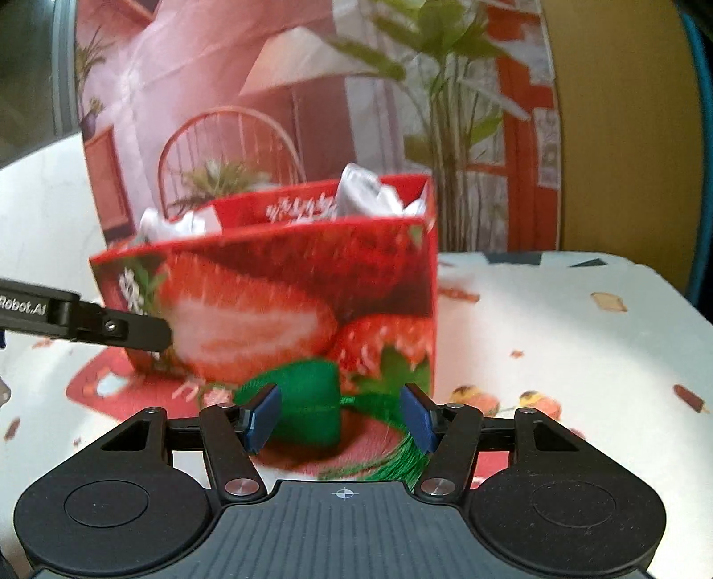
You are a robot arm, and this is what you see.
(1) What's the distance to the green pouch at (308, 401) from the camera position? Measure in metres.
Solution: Roughly 0.187 m.
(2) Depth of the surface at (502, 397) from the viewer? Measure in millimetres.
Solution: Roughly 217 mm.
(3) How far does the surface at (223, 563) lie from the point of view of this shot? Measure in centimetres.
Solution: Roughly 3.7 cm.
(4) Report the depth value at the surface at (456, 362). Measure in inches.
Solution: Roughly 10.3 in.
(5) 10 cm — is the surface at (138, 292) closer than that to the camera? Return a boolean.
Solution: False
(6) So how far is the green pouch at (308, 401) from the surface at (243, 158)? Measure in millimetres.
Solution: Roughly 635 mm.
